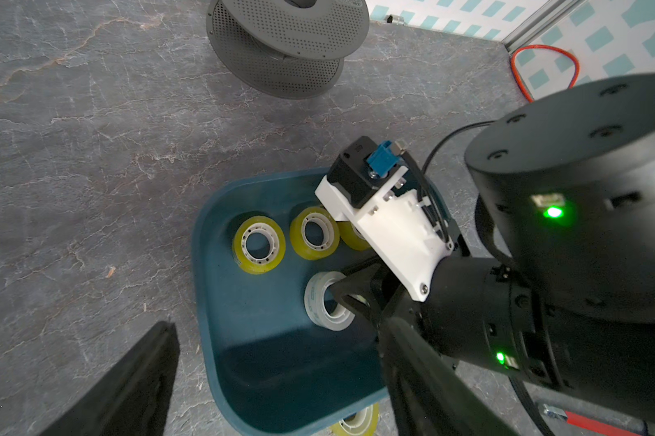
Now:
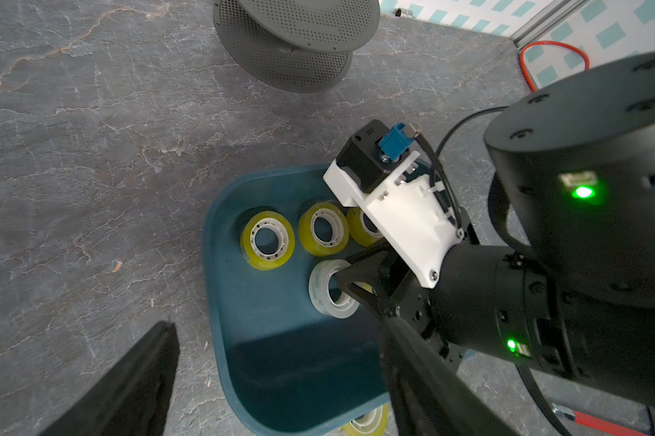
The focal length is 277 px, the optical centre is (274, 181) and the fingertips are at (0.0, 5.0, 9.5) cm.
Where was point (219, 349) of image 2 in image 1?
[208, 352]
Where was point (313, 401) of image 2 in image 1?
[302, 403]
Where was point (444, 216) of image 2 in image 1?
[432, 230]
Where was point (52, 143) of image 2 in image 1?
[48, 152]
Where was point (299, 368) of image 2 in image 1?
[290, 371]
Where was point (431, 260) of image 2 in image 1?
[421, 273]
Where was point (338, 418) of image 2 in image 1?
[325, 418]
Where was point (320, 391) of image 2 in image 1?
[310, 392]
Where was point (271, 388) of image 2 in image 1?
[261, 391]
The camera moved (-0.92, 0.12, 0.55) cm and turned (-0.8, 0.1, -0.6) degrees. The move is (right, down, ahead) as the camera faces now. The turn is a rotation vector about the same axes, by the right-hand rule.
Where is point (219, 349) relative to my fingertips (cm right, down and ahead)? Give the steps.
Same point in image 1: (208, 352)
Lens distortion: small
Corrected for the turn = (208, 352) rotated by (0.8, -0.1, 0.6) degrees = (206, 346)
Parallax in x = 206 − 219 = -13 px
Pixels from centre = 206 − 274 = -68 px
Depth = (focal length × move right − pixels from centre × move ahead) / parallax = (277 × (-0.92) − (-68) × 0.55) / (-13) = (-254.84 − (-37.4)) / (-13) = -217.44 / (-13) = 16.7 cm
Right of the camera ≈ -3.3 cm
Down from the camera ≈ 9.5 cm
Offset = (right, down, depth) − fingertips = (-3.3, 9.5, 16.7) − (0.0, 5.0, 9.5) = (-3.3, 4.5, 7.2) cm
Between the fingers? no
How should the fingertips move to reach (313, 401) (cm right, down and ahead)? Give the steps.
Same point in image 1: (302, 403)
Lens distortion: small
Corrected for the turn = (302, 403) rotated by (0.8, -0.1, 0.6) degrees = (299, 397)
Parallax in x = 299 − 313 = -14 px
Pixels from centre = 299 − 274 = 25 px
Depth = (focal length × move right − pixels from centre × move ahead) / parallax = (277 × (-0.92) − 25 × 0.55) / (-14) = (-254.84 − 13.75) / (-14) = -268.59 / (-14) = 19.2 cm
Right of the camera ≈ 2.7 cm
Down from the camera ≈ 14.4 cm
Offset = (right, down, depth) − fingertips = (2.7, 14.4, 19.2) − (0.0, 5.0, 9.5) = (2.7, 9.4, 9.7) cm
Between the fingers? no
